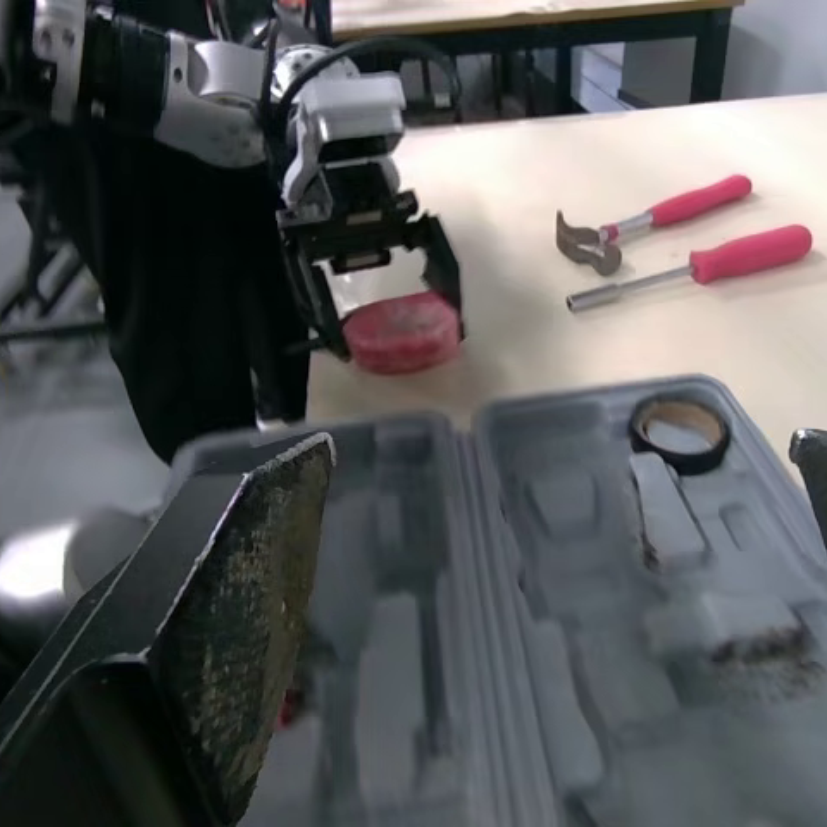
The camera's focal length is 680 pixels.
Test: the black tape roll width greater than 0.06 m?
no

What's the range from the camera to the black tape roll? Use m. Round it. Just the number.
0.31

